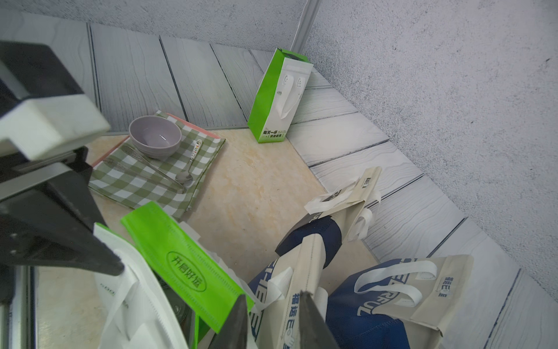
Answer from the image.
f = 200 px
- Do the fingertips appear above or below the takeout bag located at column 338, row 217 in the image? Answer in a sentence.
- In the image, the fingertips are below the takeout bag located at column 338, row 217.
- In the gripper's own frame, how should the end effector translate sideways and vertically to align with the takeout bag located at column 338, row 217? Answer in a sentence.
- To line the gripper up with the takeout bag located at column 338, row 217 in its own frame, it should move 11 cm right and 11 cm down.
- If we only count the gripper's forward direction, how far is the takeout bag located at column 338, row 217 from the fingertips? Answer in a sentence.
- The forward distance from the fingertips along the tool axis to the takeout bag located at column 338, row 217 is 22 cm.
